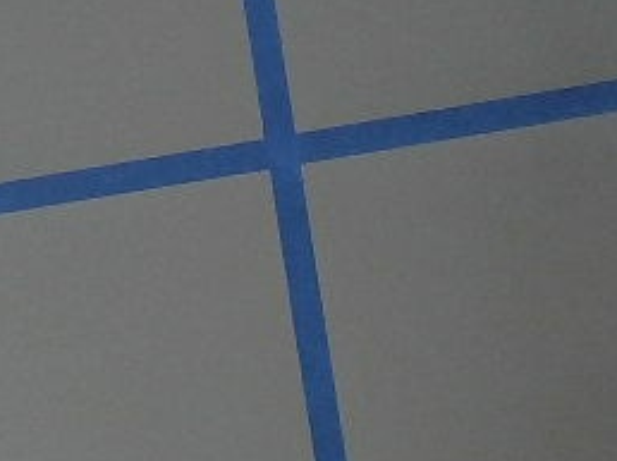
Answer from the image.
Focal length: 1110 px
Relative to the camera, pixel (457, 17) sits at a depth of 36.7 centimeters.
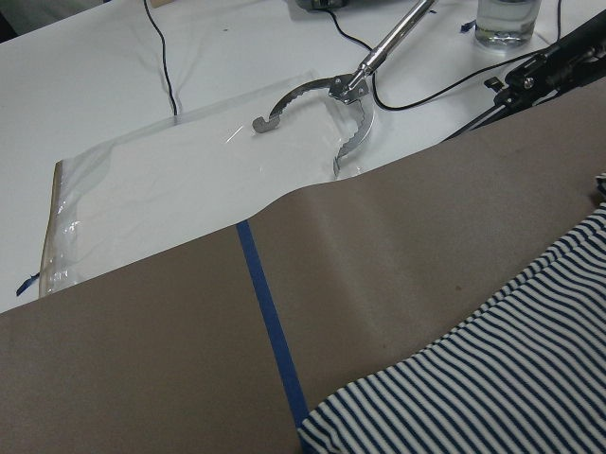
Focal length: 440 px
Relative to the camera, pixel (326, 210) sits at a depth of 33.4 centimeters.
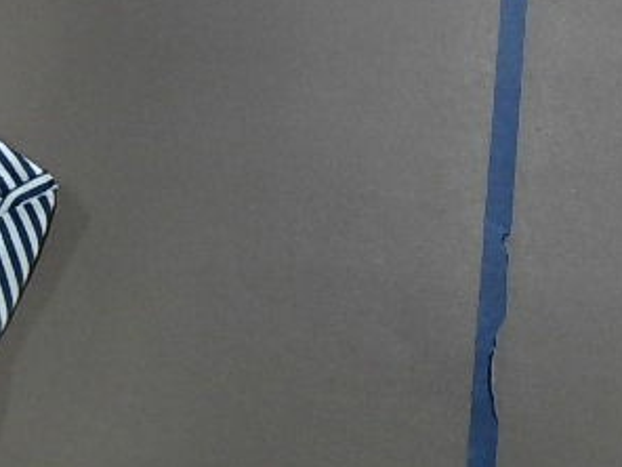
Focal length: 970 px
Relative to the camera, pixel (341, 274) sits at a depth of 36.7 centimeters.
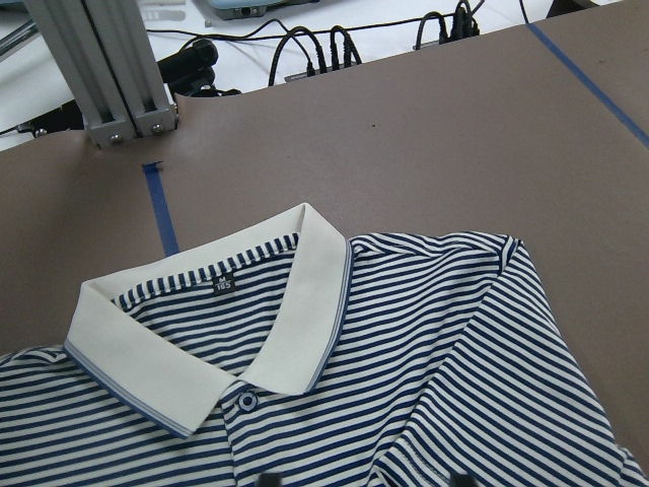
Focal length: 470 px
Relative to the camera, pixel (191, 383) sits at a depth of 27.1 centimeters.
